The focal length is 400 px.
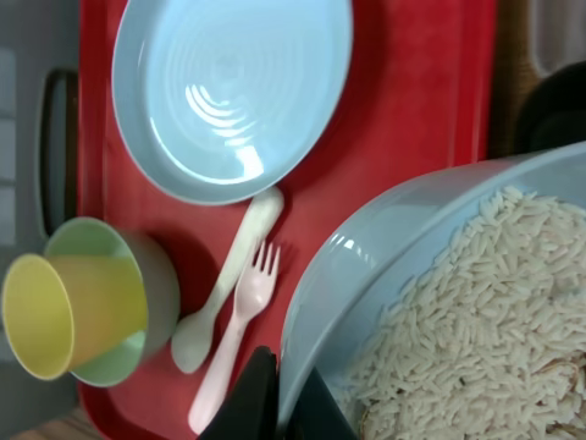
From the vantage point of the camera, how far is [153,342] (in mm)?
264

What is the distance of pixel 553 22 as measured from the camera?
18.3cm

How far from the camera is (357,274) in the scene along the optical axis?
7.4 cm

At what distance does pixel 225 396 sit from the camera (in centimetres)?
27.7

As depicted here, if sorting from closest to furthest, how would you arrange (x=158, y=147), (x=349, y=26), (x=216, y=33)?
(x=349, y=26) → (x=216, y=33) → (x=158, y=147)

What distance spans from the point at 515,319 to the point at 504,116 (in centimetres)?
12.3

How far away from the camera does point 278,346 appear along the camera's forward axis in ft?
0.849

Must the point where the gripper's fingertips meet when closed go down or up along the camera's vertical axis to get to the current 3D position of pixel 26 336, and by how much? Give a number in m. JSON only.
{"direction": "down", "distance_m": 0.042}

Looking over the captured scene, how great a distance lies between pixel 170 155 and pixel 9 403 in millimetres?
243

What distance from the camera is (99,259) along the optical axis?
0.861ft

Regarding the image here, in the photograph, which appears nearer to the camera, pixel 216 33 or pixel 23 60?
pixel 216 33

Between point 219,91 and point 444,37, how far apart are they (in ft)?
0.475

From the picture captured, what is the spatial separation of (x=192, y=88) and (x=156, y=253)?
0.121 metres

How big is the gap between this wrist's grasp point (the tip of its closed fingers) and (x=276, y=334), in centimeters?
17.0

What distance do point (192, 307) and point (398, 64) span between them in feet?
0.697

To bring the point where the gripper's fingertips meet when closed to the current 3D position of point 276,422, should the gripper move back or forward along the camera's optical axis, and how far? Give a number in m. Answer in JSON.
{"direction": "back", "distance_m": 0.027}

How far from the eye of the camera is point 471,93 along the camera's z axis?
0.646ft

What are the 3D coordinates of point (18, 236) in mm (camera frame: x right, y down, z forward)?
(-220, 13, 307)

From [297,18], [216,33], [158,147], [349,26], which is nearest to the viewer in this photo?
[349,26]

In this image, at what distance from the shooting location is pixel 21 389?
0.318 m

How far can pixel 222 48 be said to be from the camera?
0.268 meters

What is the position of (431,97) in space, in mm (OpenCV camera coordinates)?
(74, -65, 213)

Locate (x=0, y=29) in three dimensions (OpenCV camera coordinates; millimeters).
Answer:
(-219, -142, 285)

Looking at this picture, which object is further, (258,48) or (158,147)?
(158,147)

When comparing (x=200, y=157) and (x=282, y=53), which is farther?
(x=200, y=157)

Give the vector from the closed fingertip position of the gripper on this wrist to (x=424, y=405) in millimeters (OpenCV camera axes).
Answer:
(41, 18, 20)

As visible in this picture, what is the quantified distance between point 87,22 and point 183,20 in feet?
0.318
